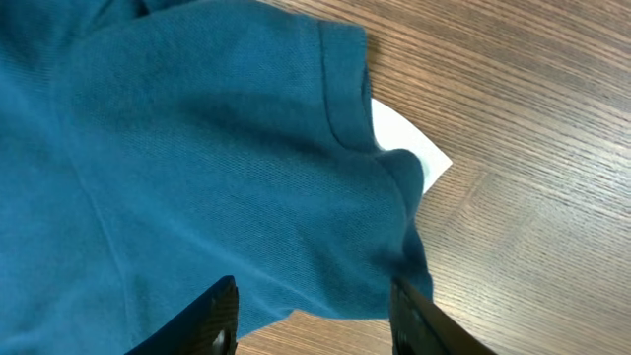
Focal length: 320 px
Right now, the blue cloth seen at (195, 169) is 3.5 inches from the gripper tips.
